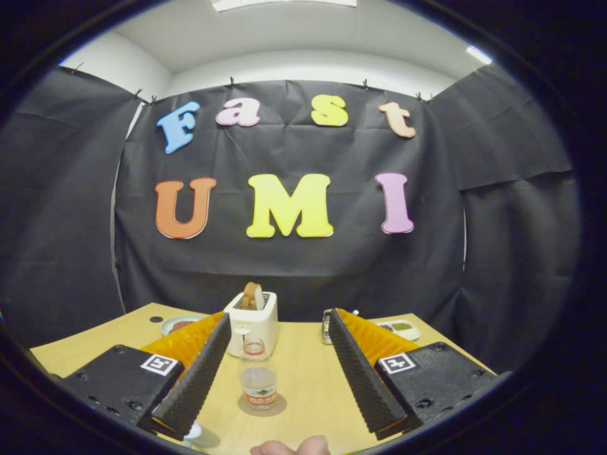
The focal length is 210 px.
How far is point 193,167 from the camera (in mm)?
875

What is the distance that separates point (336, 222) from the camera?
0.826 metres

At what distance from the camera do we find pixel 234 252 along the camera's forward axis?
0.794 meters

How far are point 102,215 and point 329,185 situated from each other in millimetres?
1152

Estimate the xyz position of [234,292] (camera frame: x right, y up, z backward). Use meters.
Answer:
(-0.274, -0.303, -0.763)

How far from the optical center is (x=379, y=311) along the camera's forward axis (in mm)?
784

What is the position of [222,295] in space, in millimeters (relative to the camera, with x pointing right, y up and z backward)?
(-325, -320, -762)

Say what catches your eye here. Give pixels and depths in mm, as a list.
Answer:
- desk (310, 378): 352 mm

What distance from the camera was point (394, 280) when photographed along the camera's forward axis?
797mm

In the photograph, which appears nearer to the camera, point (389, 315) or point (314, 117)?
point (389, 315)

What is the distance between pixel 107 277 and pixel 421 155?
5.692ft

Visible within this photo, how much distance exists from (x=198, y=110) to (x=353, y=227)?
1149mm

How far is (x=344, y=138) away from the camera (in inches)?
35.86

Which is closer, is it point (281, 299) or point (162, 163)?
point (281, 299)

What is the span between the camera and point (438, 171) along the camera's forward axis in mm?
857

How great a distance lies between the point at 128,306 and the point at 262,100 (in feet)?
4.982

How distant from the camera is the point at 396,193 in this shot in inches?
32.91
